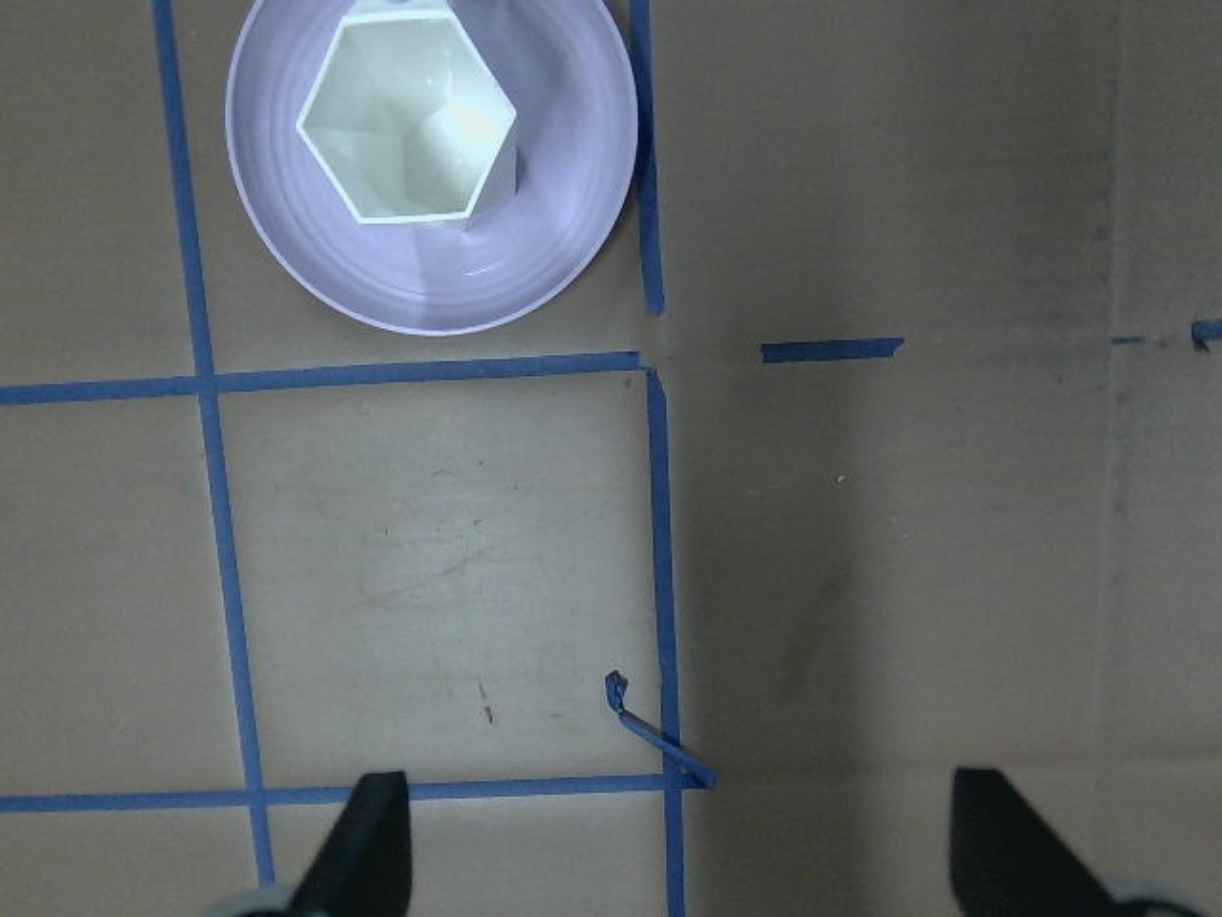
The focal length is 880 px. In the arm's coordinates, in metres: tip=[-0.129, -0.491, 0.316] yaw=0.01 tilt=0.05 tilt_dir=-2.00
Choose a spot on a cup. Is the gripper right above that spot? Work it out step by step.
Cup: at (405, 107)
Going straight down, the gripper lands at: (653, 477)
Offset right in the image ≈ -0.118 m
Offset up in the image ≈ 0.185 m
Image right, in the arm's axes = (cos(yaw), sin(yaw)) = (cos(0.01), sin(0.01)) = (1.000, 0.010)
Image up, in the arm's axes = (-sin(yaw), cos(yaw)) = (-0.010, 1.000)
Move = offset right × image right + offset up × image up = -0.118 × (1.000, 0.010) + 0.185 × (-0.010, 1.000) = (-0.120, 0.184) m
New position = tip + move = (-0.129, -0.491) + (-0.120, 0.184) = (-0.249, -0.307) m
Distance to move = √((-0.120)² + 0.184²) = 0.220 m
Lined up (within 0.02 m)? 0.220 ≥ 0.02, so no
